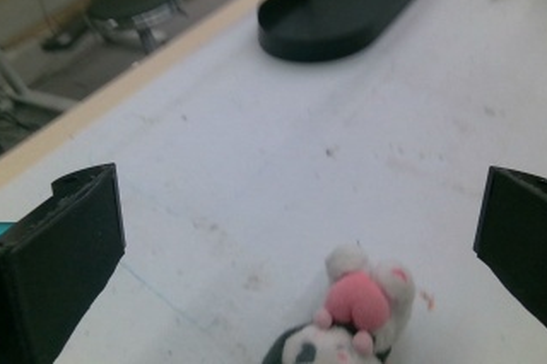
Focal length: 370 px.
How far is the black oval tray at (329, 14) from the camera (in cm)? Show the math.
Real size ≈ 17.6 cm
Opposite edges: (260, 7), (404, 7)
Size in pixels = 404 - 260 = 144 px
Distance from the camera = focal length × real size / size in pixels = 370 × 17.6 / 144 = 45.2 cm
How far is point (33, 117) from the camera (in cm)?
147.5
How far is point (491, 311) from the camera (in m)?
0.205
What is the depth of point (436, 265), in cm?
22.9
